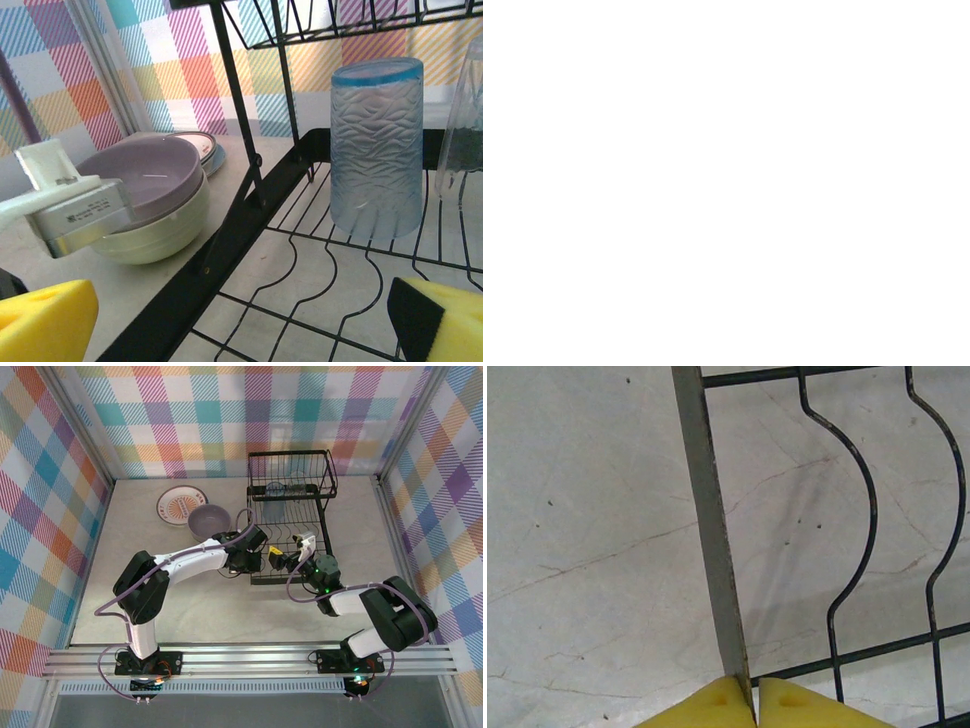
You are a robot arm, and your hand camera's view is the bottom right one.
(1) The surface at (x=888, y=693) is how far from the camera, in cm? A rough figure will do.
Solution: ~17 centimeters
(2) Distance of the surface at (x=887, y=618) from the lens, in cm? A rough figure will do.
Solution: ~16 centimeters
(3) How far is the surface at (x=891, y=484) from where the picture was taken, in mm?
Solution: ~153 millimeters
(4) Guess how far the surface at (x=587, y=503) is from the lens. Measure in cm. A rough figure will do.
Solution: ~14 centimeters
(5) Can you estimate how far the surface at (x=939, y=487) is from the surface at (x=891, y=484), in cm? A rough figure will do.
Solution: ~2 centimeters
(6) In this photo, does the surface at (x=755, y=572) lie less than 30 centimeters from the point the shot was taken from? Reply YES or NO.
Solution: YES
